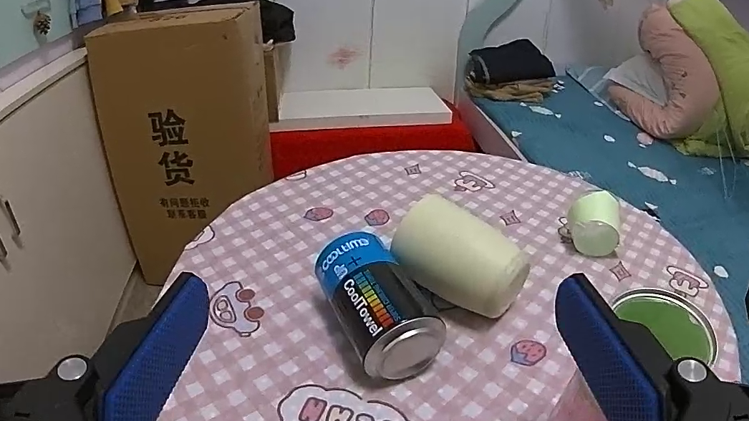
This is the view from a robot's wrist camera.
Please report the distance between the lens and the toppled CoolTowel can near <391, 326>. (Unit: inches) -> Close to 10.7 inches.
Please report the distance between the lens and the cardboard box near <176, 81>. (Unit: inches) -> Close to 39.1 inches.
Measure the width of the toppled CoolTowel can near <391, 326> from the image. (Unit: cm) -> 6.2 centimetres wide.
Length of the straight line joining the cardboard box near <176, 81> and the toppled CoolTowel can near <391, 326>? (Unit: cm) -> About 93.3 centimetres.
